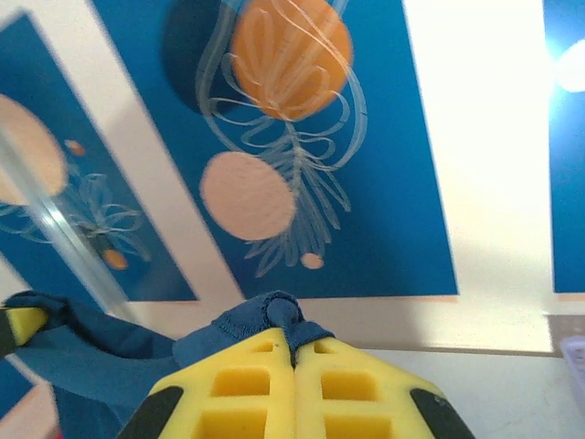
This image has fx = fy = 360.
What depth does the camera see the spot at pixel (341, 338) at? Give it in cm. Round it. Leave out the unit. 72
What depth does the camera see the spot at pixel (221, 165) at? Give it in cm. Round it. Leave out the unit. 59
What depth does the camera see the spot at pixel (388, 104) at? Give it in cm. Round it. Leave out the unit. 45
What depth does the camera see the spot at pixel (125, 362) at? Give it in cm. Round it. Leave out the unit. 27
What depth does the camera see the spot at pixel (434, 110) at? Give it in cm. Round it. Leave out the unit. 43
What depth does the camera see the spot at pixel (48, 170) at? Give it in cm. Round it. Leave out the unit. 75
